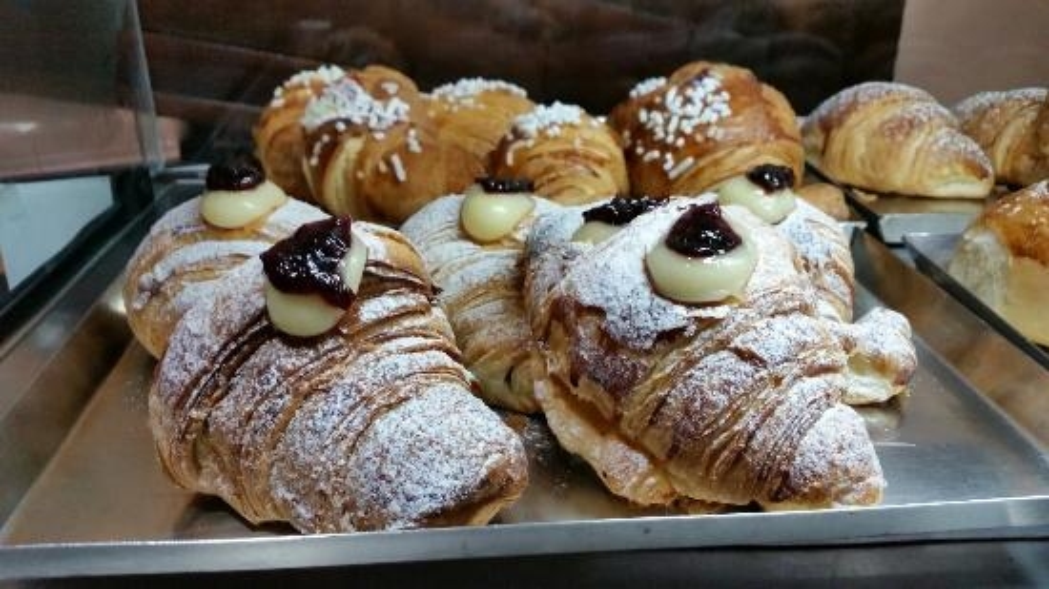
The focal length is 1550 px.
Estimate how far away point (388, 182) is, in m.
0.68
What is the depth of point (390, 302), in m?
0.49
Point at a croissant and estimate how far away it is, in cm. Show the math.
Position in the image: (697, 366)
Endpoints: (529, 248), (880, 496)
Size in the image = sqrt((880 - 529)^2 + (496 - 248)^2) = 430 px
Actual size: about 13.6 cm
Distance from the camera = focal length * actual size / size in the image = 1550 * 13.6 / 430 = 49.0 cm
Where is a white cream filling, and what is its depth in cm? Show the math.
Position in the image: (702, 271)
Endpoints: (649, 277), (756, 265)
Size in the image = sqrt((756 - 649)^2 + (277 - 265)^2) = 108 px
Actual size: about 3.4 cm
Distance from the camera = focal length * actual size / size in the image = 1550 * 3.4 / 108 = 48.8 cm
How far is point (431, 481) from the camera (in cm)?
46.3
